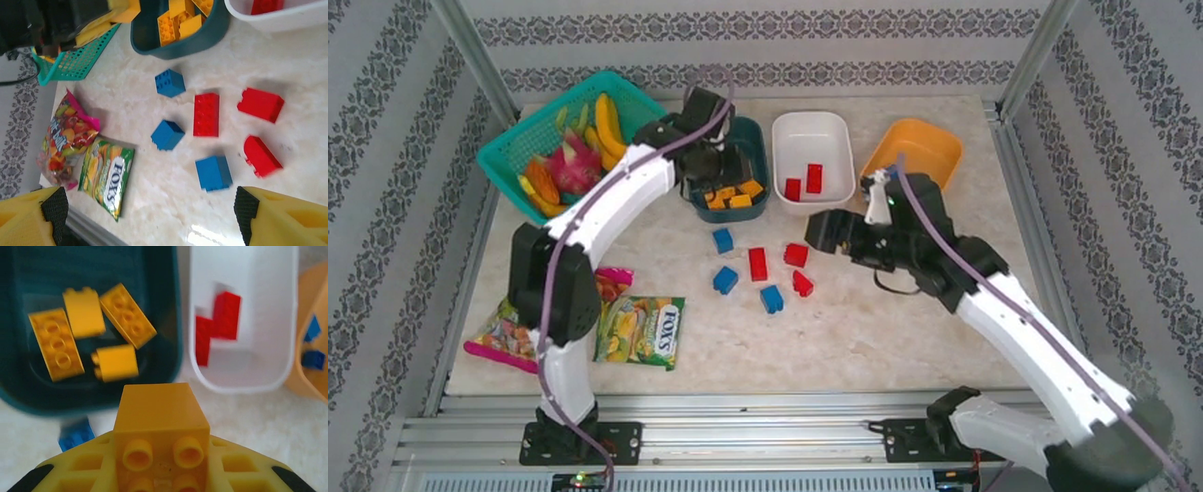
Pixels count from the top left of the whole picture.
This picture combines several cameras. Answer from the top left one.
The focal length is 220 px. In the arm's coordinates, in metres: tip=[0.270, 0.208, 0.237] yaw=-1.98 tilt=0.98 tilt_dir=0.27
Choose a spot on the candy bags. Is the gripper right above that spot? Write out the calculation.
Candy bags: at (106, 176)
Spot straight below the gripper: (282, 180)
Gap right in the image ≈ -0.301 m
Gap up in the image ≈ 0.003 m
Image right, in the arm's axes = (cos(yaw), sin(yaw)) = (cos(-1.98), sin(-1.98)) = (-0.398, -0.917)
Image up, in the arm's axes = (-sin(yaw), cos(yaw)) = (0.917, -0.398)
Move = gap right × image right + gap up × image up = -0.301 × (-0.398, -0.917) + 0.003 × (0.917, -0.398) = (0.123, 0.275) m
New position = tip + move = (0.270, 0.208) + (0.123, 0.275) = (0.393, 0.483) m
Length of the move = √(0.123² + 0.275²) = 0.301 m
Lined up (within 0.02 m)? 0.301 ≥ 0.02, so no
